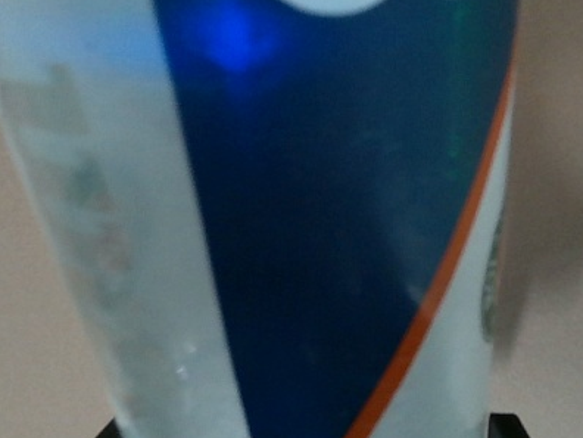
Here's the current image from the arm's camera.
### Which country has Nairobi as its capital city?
Kenya

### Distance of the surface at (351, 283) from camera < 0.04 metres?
No

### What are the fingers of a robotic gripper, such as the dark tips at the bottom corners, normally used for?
Grasping and holding objects

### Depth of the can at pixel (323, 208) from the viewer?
0.063 metres

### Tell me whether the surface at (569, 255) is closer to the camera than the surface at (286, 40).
No

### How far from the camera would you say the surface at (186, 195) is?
0.062 metres

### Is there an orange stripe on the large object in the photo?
Yes, an orange stripe is visible on the object.

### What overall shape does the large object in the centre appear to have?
Roughly cylindrical

